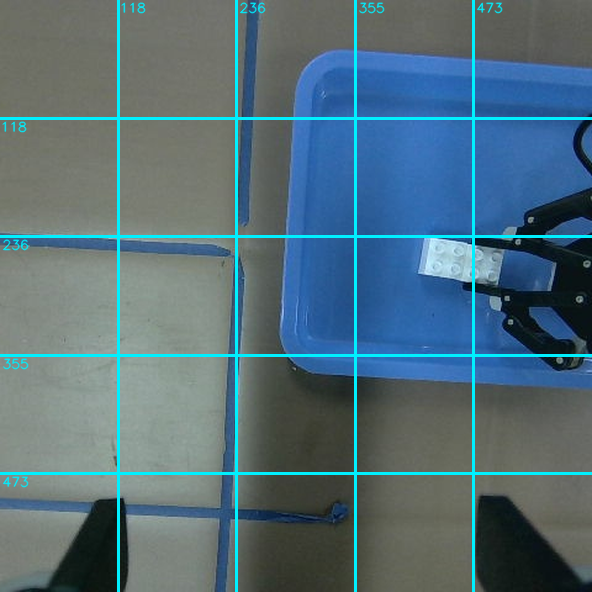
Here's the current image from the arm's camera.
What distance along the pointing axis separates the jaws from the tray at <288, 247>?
Close to 12.5 inches.
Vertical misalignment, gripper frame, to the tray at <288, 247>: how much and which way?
About 2.5 inches up.
